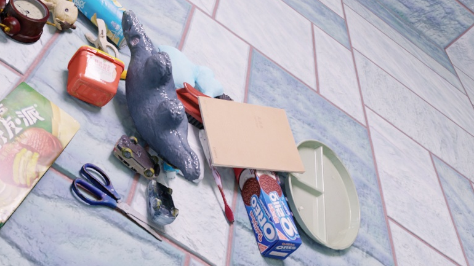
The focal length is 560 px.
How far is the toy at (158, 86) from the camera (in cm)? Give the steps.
Opposite edges: (132, 11), (180, 173)
Real size across the view ≈ 29.8 cm
Size in pixels = √((180 − 132)² + (173 − 11)²) = 169 px
Depth = focal length × real size ÷ size in pixels = 560 × 29.8 ÷ 169 = 98.7 cm
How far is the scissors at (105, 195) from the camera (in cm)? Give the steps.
Opposite edges: (70, 188), (161, 239)
Real size across the view ≈ 16.0 cm
Size in pixels = √((161 − 70)² + (239 − 188)²) = 104 px
Depth = focal length × real size ÷ size in pixels = 560 × 16.0 ÷ 104 = 86.2 cm
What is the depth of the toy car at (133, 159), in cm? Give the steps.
Opposite edges: (118, 140), (158, 175)
Real size across the view ≈ 9.0 cm
Size in pixels = √((158 − 118)² + (175 − 140)²) = 53 px
Depth = focal length × real size ÷ size in pixels = 560 × 9.0 ÷ 53 = 95.1 cm
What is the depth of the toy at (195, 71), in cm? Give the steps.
Opposite edges: (158, 48), (223, 88)
Real size across the view ≈ 16.1 cm
Size in pixels = √((223 − 158)² + (88 − 48)²) = 76 px
Depth = focal length × real size ÷ size in pixels = 560 × 16.1 ÷ 76 = 118.6 cm
